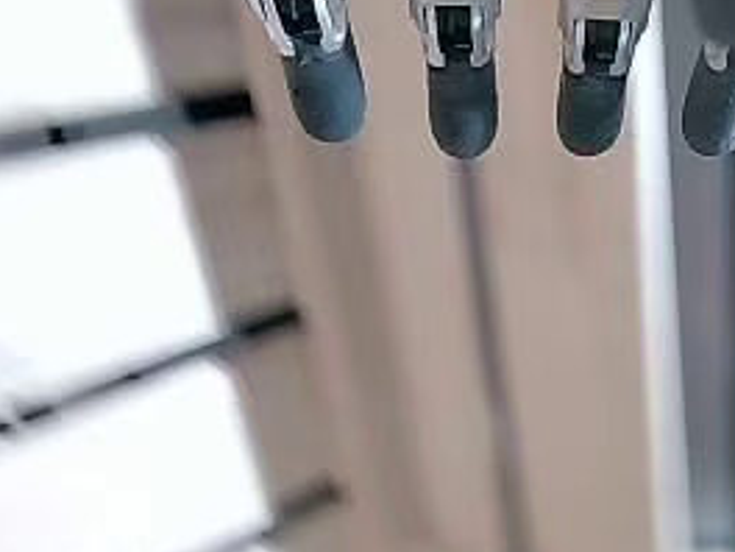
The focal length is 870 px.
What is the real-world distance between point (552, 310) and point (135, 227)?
156 mm

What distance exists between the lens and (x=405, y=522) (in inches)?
14.39

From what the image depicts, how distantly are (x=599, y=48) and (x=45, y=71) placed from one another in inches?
8.90

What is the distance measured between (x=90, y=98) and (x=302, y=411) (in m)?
0.143

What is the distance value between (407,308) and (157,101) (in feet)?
0.379

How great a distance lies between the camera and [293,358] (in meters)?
0.377

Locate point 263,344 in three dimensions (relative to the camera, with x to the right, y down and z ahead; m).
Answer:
(-0.041, 0.029, 0.369)

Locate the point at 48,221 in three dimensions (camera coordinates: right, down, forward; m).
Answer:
(-0.105, -0.017, 0.324)

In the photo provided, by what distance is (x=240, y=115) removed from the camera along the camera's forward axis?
0.361 m

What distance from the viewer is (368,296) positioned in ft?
1.123

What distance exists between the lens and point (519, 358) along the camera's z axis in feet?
0.995

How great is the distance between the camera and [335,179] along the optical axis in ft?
1.099

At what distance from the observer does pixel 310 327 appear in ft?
1.212

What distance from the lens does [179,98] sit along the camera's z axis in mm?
346

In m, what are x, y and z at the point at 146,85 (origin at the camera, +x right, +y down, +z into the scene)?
(-0.076, -0.067, 0.340)

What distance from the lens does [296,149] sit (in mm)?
342
